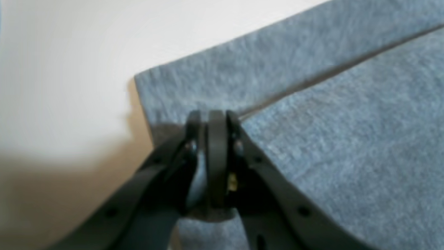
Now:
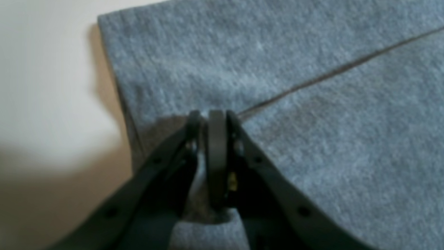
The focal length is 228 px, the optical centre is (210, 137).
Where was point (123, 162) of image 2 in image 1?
hidden
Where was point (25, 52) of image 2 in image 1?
[87, 102]
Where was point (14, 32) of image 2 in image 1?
[78, 88]
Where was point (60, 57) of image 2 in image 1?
[111, 104]
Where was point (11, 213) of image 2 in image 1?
[84, 217]
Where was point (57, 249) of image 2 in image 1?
on the gripper
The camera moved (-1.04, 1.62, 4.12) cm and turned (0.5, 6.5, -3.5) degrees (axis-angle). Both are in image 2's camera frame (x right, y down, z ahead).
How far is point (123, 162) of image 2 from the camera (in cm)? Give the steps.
Same point in image 1: hidden, so can't triangulate
Estimated depth ≈ 13.5 cm
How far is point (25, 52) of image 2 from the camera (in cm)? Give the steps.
Same point in image 1: (87, 102)
Lens distortion: small
Corrected for the turn = (87, 102) rotated by (-0.5, -6.5, 3.5) degrees = (54, 93)
Shift in y = 93 - 52 = 41 px
Pixels from centre = 93 - 137 = -44 px
Depth = (focal length × move down - pixels from centre × move ahead) / shift = (228 × 1.62 - (-44) × 4.12) / 41 = (369.36 - (-181.28)) / 41 = 550.64 / 41 = 13.4 cm
